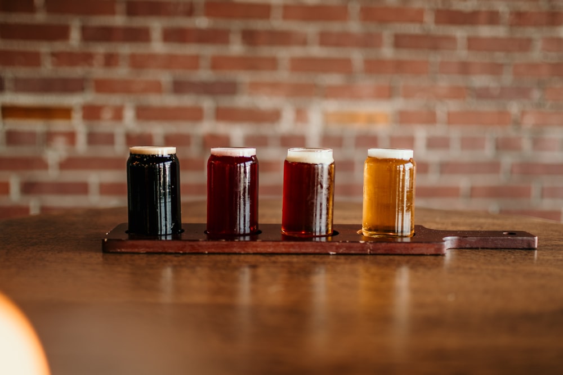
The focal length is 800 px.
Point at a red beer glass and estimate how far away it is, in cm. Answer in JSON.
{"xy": [232, 191], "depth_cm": 84.6}
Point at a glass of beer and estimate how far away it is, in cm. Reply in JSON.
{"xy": [388, 193], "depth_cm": 84.9}
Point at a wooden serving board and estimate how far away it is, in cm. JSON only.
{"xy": [314, 247], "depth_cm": 82.1}
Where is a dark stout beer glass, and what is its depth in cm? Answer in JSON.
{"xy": [153, 191], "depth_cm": 83.9}
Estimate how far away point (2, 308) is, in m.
0.66
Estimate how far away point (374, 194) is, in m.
0.85
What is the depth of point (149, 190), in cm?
83.8
